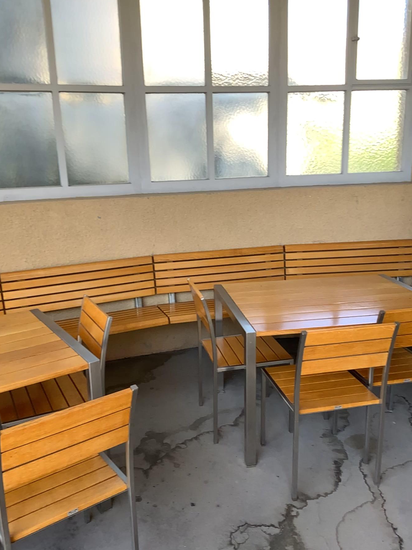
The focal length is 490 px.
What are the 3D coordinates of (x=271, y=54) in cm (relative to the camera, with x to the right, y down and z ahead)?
(51, -171, 382)

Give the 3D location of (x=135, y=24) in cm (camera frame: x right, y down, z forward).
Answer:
(-51, -180, 355)

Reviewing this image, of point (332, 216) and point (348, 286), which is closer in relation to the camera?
point (348, 286)

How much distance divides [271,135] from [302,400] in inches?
93.4

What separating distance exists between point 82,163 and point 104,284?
92 cm

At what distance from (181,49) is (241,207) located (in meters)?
1.27

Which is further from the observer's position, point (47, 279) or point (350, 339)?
point (47, 279)

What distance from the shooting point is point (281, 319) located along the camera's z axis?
254 centimetres

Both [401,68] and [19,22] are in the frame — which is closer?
[19,22]

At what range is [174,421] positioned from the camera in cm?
299

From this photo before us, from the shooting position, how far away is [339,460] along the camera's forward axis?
2573mm

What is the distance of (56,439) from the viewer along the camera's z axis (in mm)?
1529

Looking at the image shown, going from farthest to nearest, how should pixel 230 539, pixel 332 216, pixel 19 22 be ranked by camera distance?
1. pixel 332 216
2. pixel 19 22
3. pixel 230 539

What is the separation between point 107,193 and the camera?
3.70 m

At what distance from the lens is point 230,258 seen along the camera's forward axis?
395 centimetres

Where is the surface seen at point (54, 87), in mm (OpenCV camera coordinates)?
(-1062, -1314, 3455)

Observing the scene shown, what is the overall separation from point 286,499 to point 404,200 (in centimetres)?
277

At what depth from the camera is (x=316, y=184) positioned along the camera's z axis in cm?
407

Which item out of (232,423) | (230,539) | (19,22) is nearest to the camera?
(230,539)

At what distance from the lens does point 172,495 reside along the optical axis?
92.5 inches

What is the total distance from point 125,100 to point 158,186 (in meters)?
0.67

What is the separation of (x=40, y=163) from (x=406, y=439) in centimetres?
299

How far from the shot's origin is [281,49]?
3.82m
